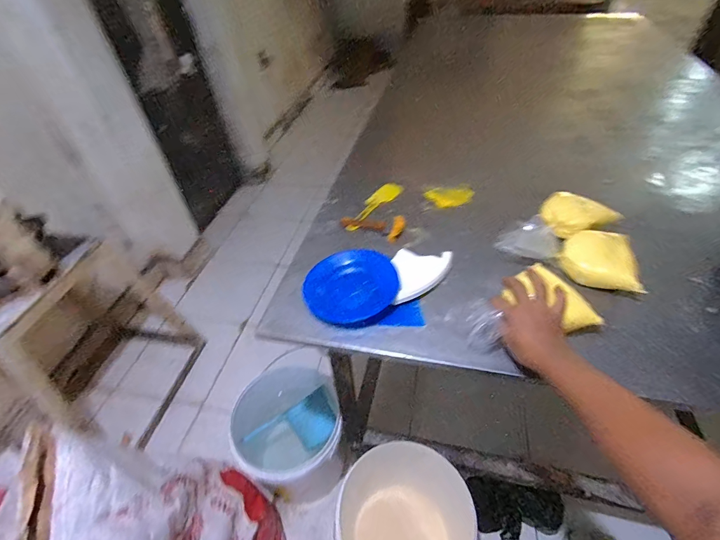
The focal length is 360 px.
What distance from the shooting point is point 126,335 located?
159.6cm

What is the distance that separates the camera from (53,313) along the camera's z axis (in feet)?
4.440

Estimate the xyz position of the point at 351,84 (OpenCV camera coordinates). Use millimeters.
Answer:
(-59, -1245, 2443)

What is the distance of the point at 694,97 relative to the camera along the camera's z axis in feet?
4.101

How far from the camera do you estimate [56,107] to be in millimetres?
1349

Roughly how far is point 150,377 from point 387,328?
145.9cm

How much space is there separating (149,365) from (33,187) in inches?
32.59

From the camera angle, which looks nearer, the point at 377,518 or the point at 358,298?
the point at 358,298

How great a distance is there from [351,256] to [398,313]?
130 mm

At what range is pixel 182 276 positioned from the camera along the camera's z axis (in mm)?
1882

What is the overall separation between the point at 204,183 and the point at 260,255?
74.1 centimetres

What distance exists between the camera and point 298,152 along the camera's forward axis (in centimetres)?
250.0

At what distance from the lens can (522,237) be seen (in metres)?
0.642

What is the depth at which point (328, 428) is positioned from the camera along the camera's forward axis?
3.551ft

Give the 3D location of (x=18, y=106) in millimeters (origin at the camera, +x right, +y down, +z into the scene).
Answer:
(-1190, -570, 1269)

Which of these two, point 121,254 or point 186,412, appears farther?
point 121,254

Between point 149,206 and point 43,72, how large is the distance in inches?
23.32

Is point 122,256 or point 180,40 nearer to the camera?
point 122,256

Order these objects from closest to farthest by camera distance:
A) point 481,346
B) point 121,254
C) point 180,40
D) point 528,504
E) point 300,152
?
point 481,346
point 528,504
point 121,254
point 180,40
point 300,152

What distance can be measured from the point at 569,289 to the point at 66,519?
0.876 m

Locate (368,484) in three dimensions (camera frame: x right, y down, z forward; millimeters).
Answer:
(27, 652, 1110)

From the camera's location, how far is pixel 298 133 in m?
2.526

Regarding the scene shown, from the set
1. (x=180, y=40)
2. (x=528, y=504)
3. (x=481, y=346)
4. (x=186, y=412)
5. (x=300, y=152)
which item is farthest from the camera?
(x=300, y=152)
